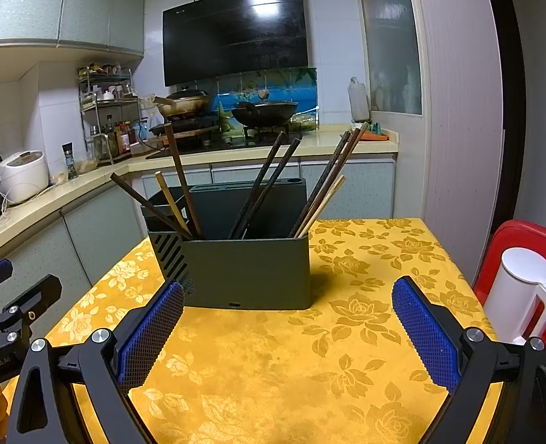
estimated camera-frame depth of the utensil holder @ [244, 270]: 0.32 metres
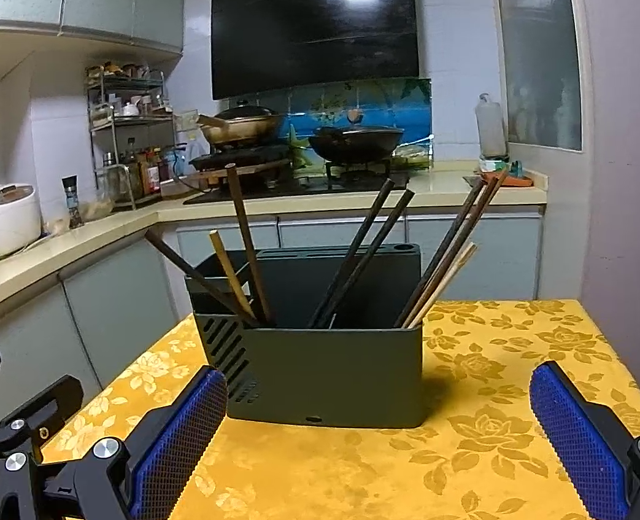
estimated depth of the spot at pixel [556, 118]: 0.76 metres
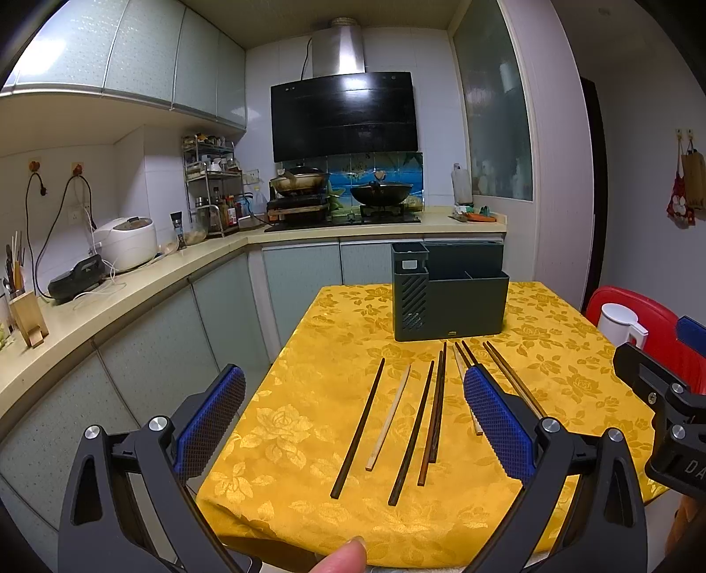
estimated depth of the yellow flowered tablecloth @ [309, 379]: 0.39 metres
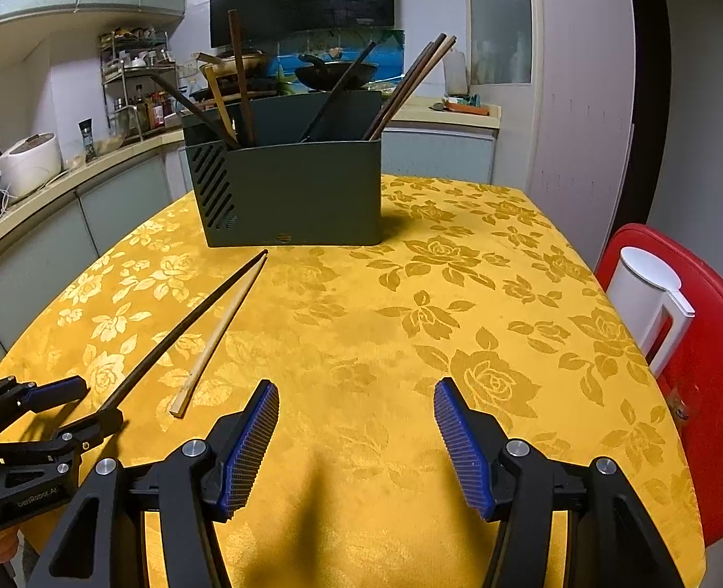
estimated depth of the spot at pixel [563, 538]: 0.10 metres
